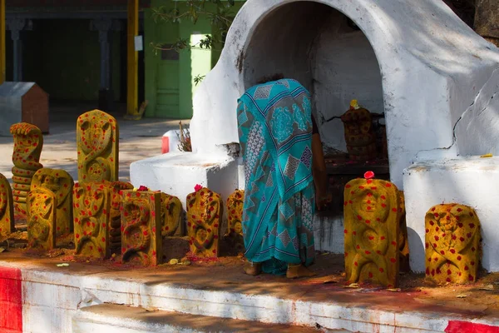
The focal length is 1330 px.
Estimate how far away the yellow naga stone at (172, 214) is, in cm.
982.0
